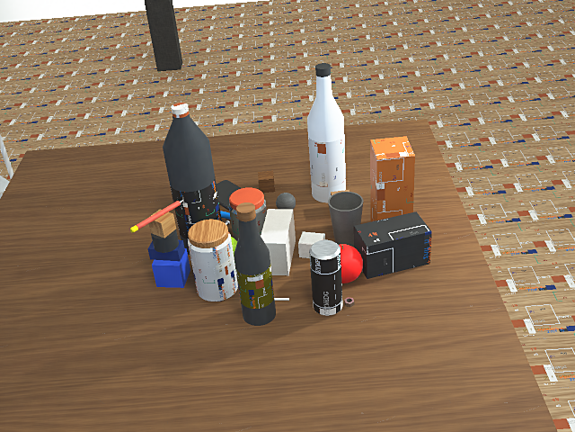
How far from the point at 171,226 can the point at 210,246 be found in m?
0.111

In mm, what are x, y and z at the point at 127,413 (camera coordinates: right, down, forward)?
(-251, 308, 1109)

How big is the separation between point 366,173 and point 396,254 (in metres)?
0.364

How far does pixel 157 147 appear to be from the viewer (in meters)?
1.815

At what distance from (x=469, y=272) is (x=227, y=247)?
0.453m

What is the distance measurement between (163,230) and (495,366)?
0.616 m

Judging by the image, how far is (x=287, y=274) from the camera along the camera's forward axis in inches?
53.31

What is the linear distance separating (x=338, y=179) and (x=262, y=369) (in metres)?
0.509

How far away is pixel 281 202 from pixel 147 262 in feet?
0.999

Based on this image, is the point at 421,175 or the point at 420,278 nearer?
the point at 420,278

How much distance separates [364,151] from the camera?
1.719 metres

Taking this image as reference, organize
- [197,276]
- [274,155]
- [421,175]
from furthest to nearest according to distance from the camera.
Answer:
[274,155] → [421,175] → [197,276]

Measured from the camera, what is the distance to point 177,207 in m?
1.373

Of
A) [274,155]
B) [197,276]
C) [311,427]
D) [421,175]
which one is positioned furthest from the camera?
[274,155]

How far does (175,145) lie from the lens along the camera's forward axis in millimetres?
1292

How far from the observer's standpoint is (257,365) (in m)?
1.171

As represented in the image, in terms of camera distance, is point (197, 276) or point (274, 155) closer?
point (197, 276)

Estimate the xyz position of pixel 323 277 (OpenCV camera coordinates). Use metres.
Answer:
(0.062, 0.104, 1.202)

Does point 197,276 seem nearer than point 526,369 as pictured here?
No

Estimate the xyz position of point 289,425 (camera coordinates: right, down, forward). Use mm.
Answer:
(3, 314, 1068)

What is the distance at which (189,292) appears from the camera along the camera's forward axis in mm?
1336

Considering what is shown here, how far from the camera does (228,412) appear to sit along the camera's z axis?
1.096 metres

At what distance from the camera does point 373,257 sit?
130.5 cm
